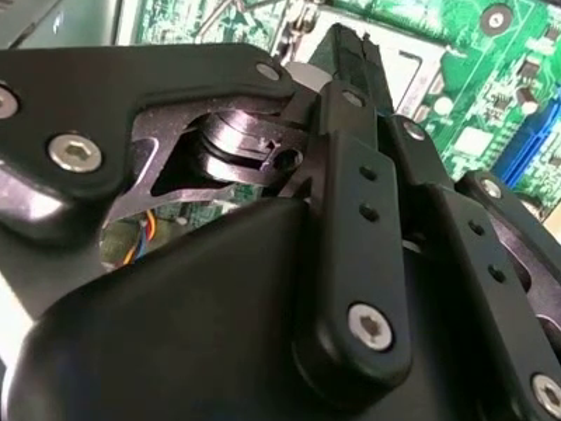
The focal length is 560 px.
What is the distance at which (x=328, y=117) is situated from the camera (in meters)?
0.118

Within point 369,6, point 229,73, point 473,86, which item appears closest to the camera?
point 229,73

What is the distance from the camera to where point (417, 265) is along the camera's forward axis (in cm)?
9.9

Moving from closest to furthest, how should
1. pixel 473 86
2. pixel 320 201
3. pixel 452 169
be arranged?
pixel 320 201
pixel 473 86
pixel 452 169

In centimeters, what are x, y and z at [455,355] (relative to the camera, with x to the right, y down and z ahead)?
(2.6, 2.2, 8.4)

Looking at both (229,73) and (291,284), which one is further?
(229,73)

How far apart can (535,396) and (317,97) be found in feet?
0.267

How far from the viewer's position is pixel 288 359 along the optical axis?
7.1 cm

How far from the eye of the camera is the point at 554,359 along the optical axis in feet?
0.268

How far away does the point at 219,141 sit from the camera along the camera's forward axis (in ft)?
0.389

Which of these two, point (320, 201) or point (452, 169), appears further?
point (452, 169)

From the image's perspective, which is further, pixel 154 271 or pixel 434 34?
pixel 434 34

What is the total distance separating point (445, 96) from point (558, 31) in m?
0.048

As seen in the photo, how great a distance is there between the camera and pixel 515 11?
19.8 cm

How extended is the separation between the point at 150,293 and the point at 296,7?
15.5 cm

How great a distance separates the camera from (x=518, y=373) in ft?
0.245

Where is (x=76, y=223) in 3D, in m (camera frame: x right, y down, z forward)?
(-0.027, 0.002, 0.074)

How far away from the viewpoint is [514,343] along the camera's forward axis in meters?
0.080

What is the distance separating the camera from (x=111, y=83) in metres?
0.091

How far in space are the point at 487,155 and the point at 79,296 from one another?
0.212 m

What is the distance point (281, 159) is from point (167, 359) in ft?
0.227

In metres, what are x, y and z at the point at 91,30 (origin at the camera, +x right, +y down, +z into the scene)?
(-0.072, -0.069, 0.211)
